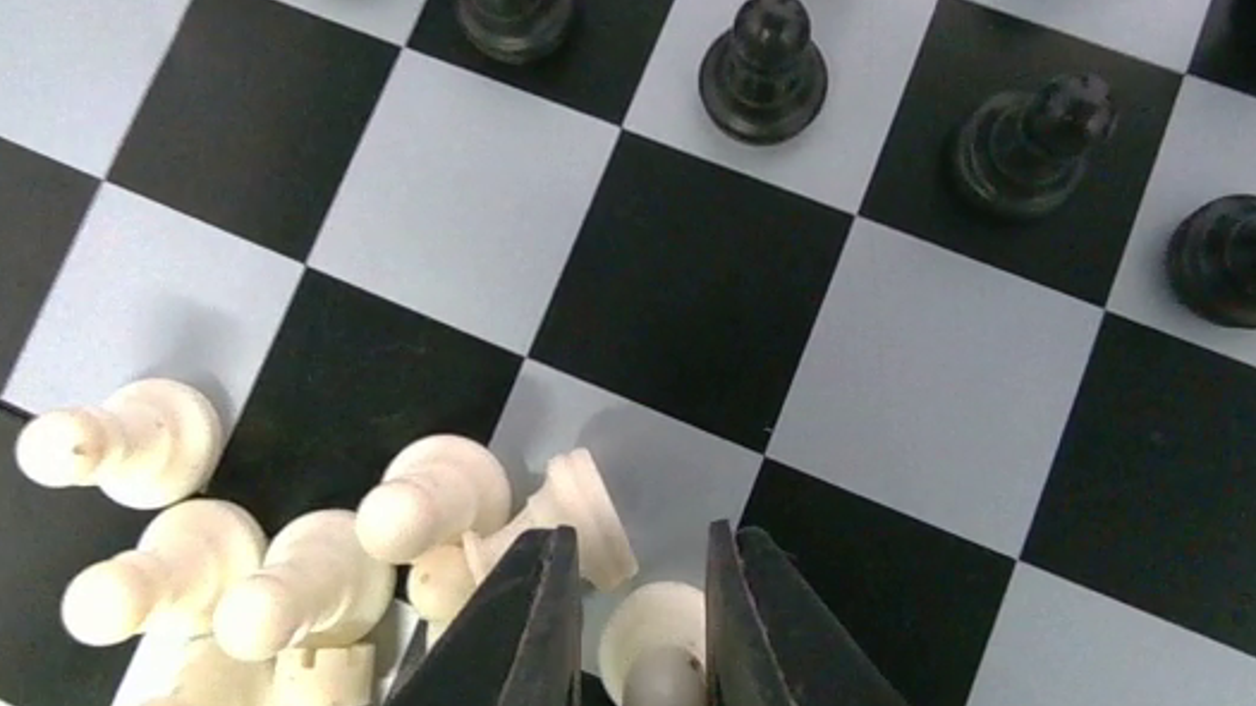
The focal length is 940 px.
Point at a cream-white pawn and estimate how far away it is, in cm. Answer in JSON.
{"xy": [441, 489], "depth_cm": 10.0}
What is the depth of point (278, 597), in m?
0.09
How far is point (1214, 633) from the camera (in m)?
0.11
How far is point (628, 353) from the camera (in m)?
0.12
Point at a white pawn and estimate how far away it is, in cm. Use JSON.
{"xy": [147, 446], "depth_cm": 10.8}
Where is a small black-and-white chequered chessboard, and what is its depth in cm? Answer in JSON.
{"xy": [1094, 513], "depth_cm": 10.9}
